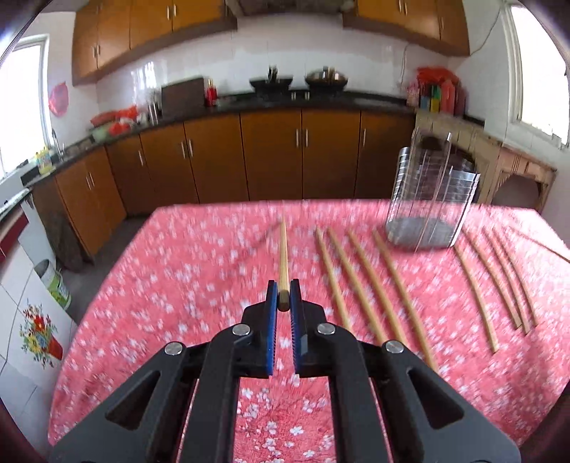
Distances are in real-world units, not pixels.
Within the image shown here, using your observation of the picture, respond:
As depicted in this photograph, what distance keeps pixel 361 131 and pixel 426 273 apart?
123.4 centimetres

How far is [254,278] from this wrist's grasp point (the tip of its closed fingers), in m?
0.142

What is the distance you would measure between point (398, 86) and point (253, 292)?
2.108 m

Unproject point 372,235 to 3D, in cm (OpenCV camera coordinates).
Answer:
(13.7, 0.7, 32.5)

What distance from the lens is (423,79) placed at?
50.69 inches

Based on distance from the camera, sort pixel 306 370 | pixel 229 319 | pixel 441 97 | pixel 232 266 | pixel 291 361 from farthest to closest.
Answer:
1. pixel 441 97
2. pixel 232 266
3. pixel 229 319
4. pixel 291 361
5. pixel 306 370

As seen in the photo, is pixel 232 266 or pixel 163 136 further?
pixel 163 136

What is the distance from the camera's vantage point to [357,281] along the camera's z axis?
0.250 m

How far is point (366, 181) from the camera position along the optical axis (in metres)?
1.450

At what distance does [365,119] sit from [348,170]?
37.3cm

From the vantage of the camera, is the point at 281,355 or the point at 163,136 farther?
the point at 163,136

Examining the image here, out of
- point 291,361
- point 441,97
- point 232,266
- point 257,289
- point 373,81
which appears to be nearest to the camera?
point 291,361

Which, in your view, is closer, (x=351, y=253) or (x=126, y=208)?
(x=351, y=253)

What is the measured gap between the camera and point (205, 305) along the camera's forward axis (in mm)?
232

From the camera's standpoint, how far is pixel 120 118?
138.0 centimetres

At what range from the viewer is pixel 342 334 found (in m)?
0.073

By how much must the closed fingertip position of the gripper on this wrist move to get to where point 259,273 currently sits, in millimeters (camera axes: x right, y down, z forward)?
(-31, 18, 142)

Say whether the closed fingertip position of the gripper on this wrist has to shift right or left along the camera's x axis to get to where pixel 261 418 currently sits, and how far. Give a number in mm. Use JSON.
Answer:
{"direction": "left", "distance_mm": 19}

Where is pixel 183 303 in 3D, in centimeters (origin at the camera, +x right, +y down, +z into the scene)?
(-12.0, 8.6, 23.3)

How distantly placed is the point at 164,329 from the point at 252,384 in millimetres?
115

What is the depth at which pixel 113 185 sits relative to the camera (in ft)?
4.471

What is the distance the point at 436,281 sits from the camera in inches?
9.41

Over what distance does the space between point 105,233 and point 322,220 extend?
1.716 metres

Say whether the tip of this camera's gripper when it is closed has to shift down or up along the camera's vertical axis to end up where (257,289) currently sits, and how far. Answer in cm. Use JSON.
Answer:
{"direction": "down", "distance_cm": 3.4}

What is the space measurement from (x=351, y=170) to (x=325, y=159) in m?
0.201

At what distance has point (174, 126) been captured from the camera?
3.876ft

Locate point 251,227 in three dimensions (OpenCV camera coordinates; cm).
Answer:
(-5.4, -0.7, 35.5)
